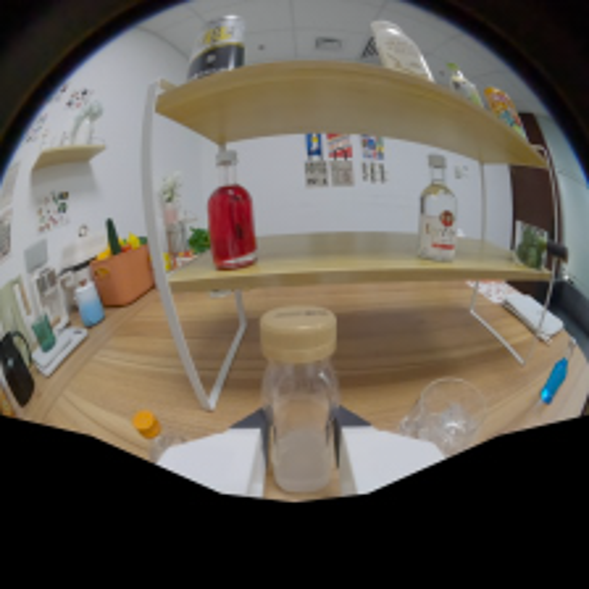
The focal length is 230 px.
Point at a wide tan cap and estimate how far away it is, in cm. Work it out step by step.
Location: (298, 332)
Edges: (261, 335), (335, 335)
Span in the image = 335 − 261 = 74 px
Physical span ≈ 3.1 cm
Depth = focal length × physical span ÷ span in the image = 230 × 3.1 ÷ 74 = 9.6 cm
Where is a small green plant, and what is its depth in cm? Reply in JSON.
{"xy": [198, 240], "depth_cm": 127.7}
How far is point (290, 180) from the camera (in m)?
1.772
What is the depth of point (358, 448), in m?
0.073
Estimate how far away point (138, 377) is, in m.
0.276
